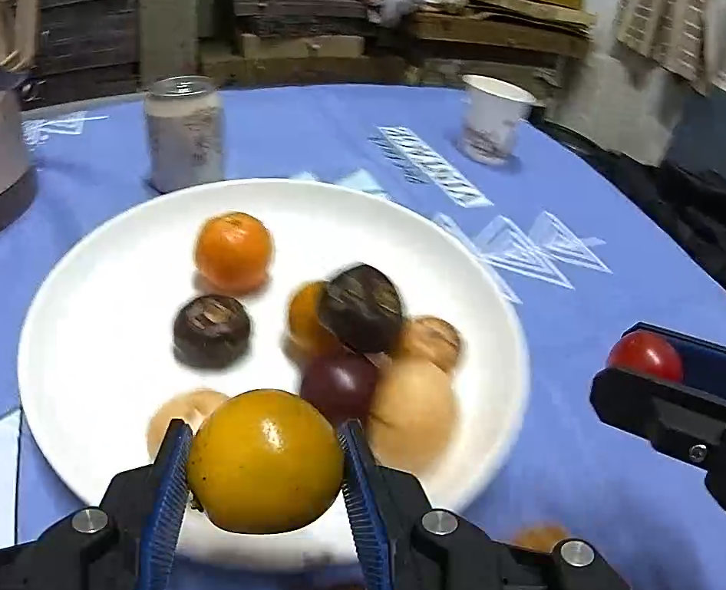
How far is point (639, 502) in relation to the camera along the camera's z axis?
211 millimetres

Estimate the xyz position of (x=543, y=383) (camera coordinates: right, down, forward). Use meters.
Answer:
(0.110, 0.051, 0.267)

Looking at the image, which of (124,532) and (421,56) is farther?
(421,56)

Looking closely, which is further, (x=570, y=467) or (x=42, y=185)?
(x=42, y=185)

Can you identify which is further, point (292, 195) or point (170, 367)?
point (292, 195)

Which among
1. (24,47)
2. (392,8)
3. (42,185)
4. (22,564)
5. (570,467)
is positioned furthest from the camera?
(392,8)

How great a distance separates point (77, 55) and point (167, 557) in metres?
1.356

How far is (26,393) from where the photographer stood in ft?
0.527

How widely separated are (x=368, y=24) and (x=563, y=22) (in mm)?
693

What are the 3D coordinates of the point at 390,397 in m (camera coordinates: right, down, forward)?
(0.011, 0.040, 0.183)

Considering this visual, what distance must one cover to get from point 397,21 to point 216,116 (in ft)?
3.526

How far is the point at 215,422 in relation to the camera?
10.1 centimetres

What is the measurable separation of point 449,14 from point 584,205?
40.92 inches

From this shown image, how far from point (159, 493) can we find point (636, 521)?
24.1 centimetres

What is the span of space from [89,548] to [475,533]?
0.068m

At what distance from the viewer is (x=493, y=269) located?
344 millimetres

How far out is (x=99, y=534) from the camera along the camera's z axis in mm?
64

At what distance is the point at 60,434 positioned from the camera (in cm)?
15.9

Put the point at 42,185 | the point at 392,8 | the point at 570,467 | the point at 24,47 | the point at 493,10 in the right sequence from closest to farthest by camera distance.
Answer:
the point at 570,467
the point at 24,47
the point at 42,185
the point at 392,8
the point at 493,10

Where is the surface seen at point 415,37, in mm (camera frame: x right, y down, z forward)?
(182, -733, 1211)

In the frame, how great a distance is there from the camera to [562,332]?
303mm

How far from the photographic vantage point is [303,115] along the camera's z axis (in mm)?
517

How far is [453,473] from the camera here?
185mm
